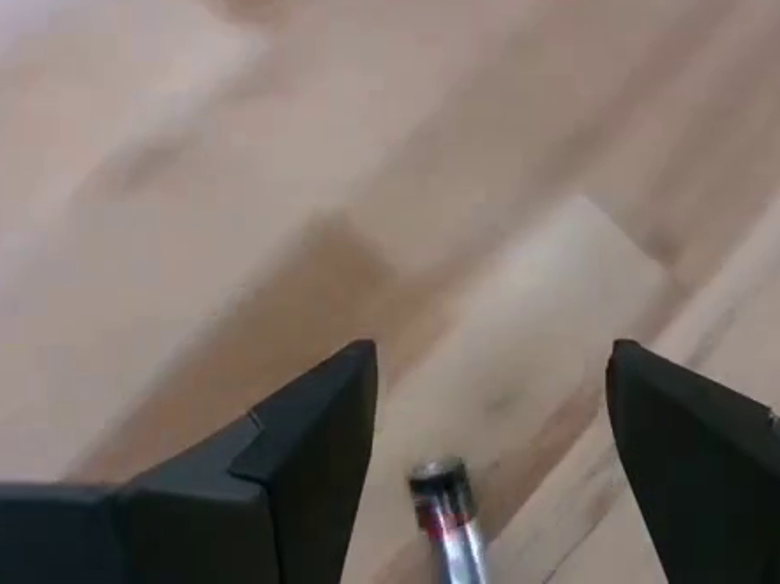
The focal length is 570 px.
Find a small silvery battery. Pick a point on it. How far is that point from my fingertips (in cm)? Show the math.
Where the fingertips would meet: at (500, 371), depth ~ 11.0 cm
Small silvery battery: at (447, 517), depth ~ 14.1 cm
Forward = object depth - fingertip depth = 14.1 - 11.0 = 3.1 cm
Right of the fingertips ~ -1.0 cm
Down from the fingertips ~ 4.2 cm
Total distance = sqrt(forward**2 + right**2 + down**2) = sqrt(3.1**2 + (-1.0)**2 + 4.2**2) = 5.3 cm
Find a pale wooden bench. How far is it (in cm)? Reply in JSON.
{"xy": [232, 143], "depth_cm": 14.4}
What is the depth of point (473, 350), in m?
0.15
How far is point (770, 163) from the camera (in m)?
0.16
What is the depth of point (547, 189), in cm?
15.3
